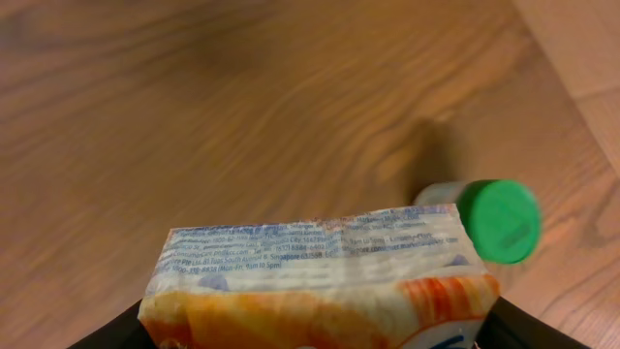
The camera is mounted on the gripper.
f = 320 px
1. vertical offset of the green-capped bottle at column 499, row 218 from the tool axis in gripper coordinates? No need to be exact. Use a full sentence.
You'd move 6 cm down.
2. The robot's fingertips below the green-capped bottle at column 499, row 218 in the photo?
Yes.
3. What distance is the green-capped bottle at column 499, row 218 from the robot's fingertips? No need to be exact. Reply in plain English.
Distance from the fingertips to the green-capped bottle at column 499, row 218: 22 cm.
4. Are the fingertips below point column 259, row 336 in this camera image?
No.
